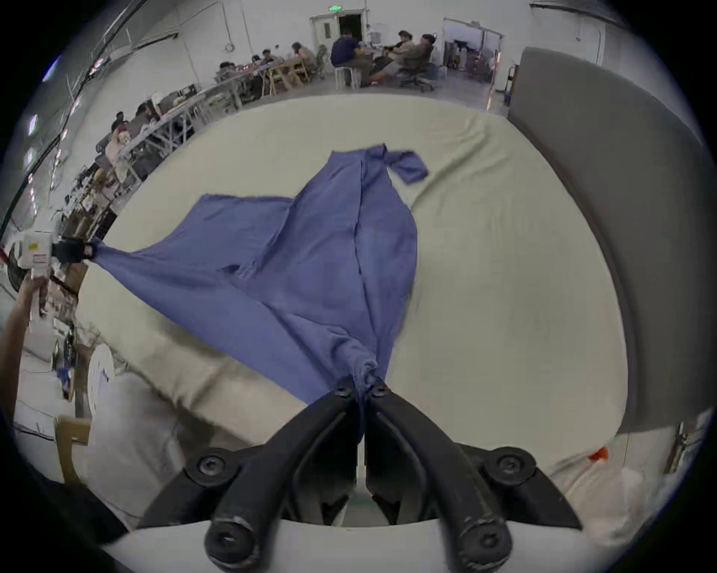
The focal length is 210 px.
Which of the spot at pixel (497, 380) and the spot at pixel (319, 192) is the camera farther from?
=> spot at pixel (319, 192)
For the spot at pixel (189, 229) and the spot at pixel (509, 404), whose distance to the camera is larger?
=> spot at pixel (189, 229)
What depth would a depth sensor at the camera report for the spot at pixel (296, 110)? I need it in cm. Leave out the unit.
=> 74.9
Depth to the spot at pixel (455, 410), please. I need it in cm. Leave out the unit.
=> 22.5
